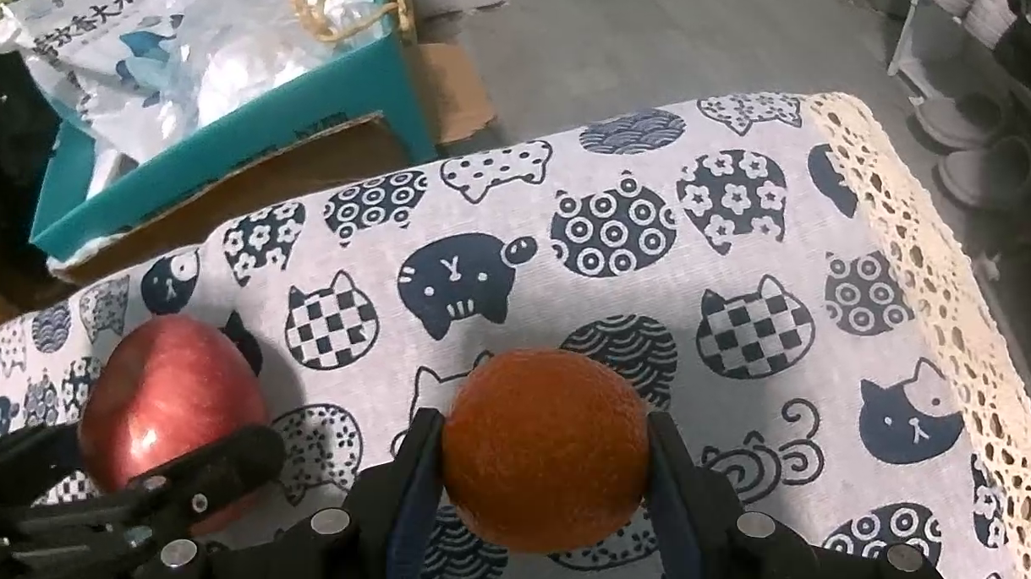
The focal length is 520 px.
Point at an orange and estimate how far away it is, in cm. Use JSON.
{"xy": [545, 433], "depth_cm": 9.5}
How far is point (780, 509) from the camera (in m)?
0.136
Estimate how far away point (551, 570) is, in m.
0.145
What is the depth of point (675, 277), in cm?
17.0
